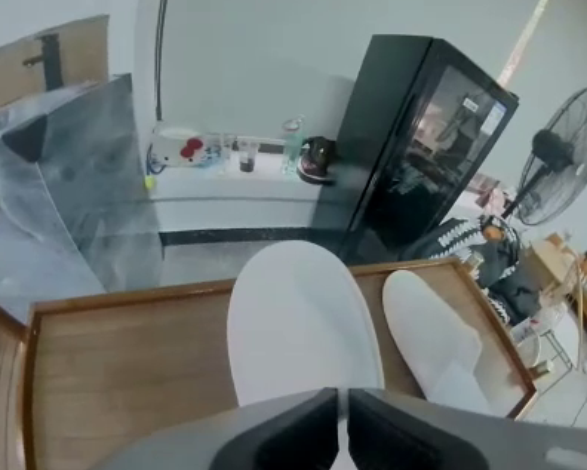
Q1. Can you see whether the spot at 390,79 or the spot at 418,289 is farther from the camera?
[A] the spot at 390,79
[B] the spot at 418,289
A1. A

Q2. camera distance: the spot at 509,366 less than the spot at 156,249?
[A] No
[B] Yes
A2. B

Q3. I want to know how far the spot at 344,83 is from the camera.
[A] 99.3 cm
[B] 64.1 cm
A3. A

Q4. What is the depth value of the spot at 234,91?
[A] 344.1 cm
[B] 95.3 cm
[C] 653.6 cm
[D] 181.1 cm
A4. B

Q5. camera to the spot at 329,209 distance pls
[A] 29.9 cm
[B] 55.0 cm
[C] 101.0 cm
A5. C

